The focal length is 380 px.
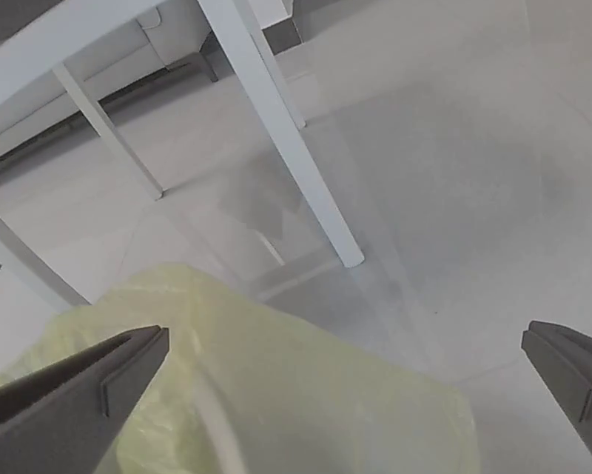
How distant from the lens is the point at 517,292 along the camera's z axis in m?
0.35

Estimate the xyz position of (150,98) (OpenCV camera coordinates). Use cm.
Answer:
(-55.6, -49.1, 133.7)

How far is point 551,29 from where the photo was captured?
588 millimetres

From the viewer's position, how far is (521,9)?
2.260 ft

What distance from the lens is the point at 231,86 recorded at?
1.06m

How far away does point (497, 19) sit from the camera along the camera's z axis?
699 millimetres

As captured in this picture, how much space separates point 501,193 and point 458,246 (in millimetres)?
92

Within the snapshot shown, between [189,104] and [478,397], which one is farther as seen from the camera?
[189,104]

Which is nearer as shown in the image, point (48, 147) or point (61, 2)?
point (61, 2)

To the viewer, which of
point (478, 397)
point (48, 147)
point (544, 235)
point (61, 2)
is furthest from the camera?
point (48, 147)

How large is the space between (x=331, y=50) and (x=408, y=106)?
0.43 meters

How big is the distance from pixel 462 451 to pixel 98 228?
2.623ft

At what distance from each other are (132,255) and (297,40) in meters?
0.79

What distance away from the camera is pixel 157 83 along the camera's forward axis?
1385mm

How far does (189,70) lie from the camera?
4.373 ft

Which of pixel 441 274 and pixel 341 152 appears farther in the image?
pixel 341 152

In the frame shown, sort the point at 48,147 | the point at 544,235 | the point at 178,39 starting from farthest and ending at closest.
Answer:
1. the point at 48,147
2. the point at 178,39
3. the point at 544,235

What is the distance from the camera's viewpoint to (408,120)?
1.974 feet

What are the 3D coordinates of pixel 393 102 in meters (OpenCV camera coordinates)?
(0.177, -0.241, 0.654)

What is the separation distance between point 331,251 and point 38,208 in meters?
1.02

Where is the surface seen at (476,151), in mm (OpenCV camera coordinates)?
(253, -112, 490)

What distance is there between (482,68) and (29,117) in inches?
57.09

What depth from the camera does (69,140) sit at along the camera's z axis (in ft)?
4.75
